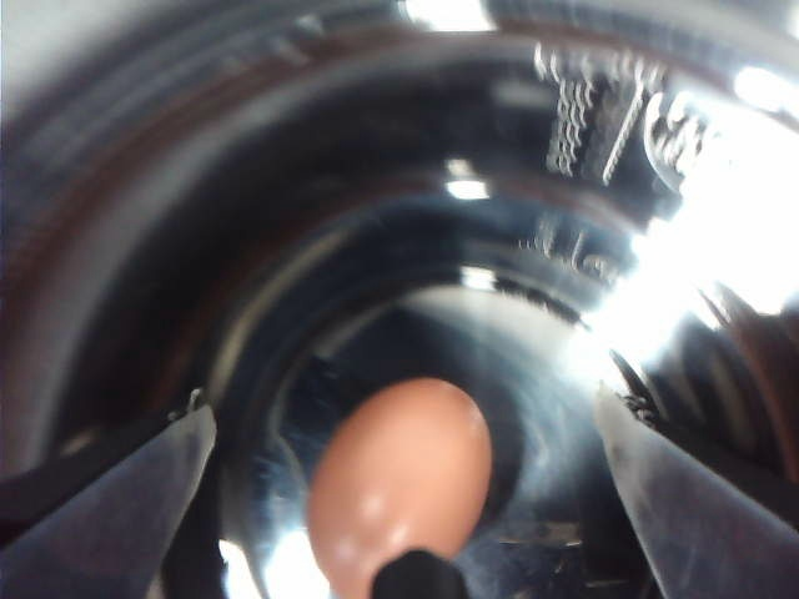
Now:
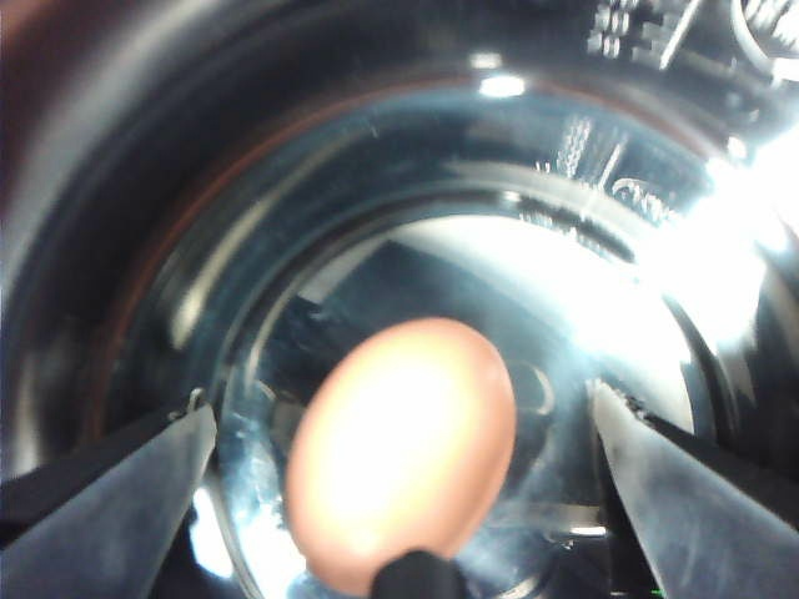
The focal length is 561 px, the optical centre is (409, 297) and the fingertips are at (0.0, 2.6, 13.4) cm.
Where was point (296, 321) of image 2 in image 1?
[311, 378]
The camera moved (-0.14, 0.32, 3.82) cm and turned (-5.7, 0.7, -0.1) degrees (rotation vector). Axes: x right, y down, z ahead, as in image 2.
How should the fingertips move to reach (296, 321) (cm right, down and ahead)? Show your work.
In image 1: (311, 378)
Lens distortion: small, but the point shifts too little to triangulate reliably
Depth by eye ≈ 16.0 cm
Right of the camera = (x - centre x) · depth / focal length = (296 - 409) · 16.0 / 561 = -3.2 cm
Down from the camera = (y - centre y) · depth / focal length = (321 - 297) · 16.0 / 561 = 0.7 cm
Offset = (right, down, depth) - fingertips = (-3.2, 0.7, 16.0) - (0.0, 2.6, 13.4) = (-3.2, -1.9, 2.6) cm
If I closed now, would that point be between the fingertips? no
